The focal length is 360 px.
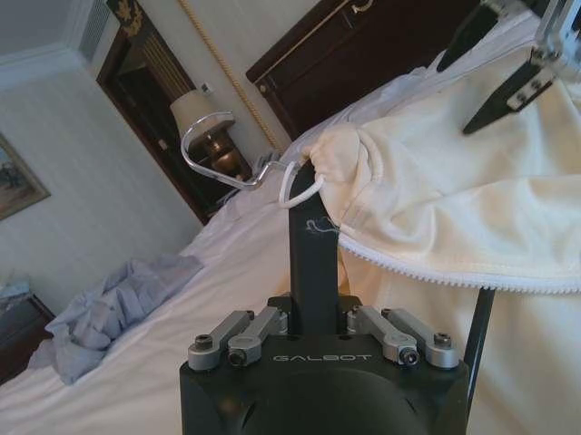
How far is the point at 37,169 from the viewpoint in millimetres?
2918

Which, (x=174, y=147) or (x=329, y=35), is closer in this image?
(x=329, y=35)

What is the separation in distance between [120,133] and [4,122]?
0.87 meters

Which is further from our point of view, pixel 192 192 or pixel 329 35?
pixel 192 192

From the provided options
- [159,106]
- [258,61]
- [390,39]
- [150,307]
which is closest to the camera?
[150,307]

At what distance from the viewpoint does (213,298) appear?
0.64 meters

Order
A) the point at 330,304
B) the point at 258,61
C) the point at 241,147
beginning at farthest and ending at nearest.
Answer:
the point at 241,147 > the point at 258,61 > the point at 330,304

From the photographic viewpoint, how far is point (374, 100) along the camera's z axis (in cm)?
155.1

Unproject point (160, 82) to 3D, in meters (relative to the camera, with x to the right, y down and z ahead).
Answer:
(-1.047, -1.117, 2.823)

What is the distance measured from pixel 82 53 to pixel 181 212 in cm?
168.4

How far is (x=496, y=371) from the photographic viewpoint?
0.714ft

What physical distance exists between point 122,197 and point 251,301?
3176 millimetres

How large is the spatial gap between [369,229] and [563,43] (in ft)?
0.55

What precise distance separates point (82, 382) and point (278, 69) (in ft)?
6.31

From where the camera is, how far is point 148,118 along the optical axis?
137.16 inches

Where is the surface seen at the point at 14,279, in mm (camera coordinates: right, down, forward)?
(-1858, 382, 2370)

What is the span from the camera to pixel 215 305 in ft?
1.99

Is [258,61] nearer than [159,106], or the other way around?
[258,61]

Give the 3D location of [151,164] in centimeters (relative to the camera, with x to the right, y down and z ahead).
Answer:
(-140.2, -57.8, 354.6)

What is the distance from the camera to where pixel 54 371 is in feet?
2.91

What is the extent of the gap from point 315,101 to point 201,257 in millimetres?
1370

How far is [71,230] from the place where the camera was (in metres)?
2.99

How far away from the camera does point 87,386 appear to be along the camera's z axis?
0.63 m
